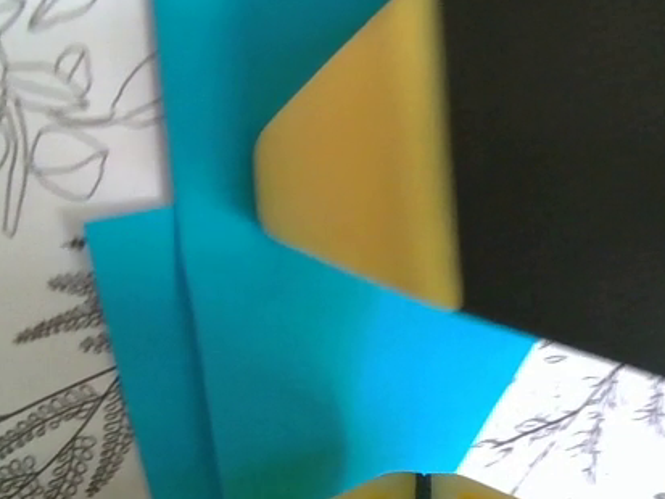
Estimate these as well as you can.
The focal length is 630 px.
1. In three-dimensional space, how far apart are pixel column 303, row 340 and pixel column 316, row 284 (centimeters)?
0.9
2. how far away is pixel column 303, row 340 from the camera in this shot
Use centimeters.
10.2
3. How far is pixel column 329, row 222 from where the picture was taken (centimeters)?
7.9
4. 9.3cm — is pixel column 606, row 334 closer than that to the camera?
Yep
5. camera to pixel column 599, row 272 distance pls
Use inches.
2.3
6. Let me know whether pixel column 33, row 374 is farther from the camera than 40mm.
Yep
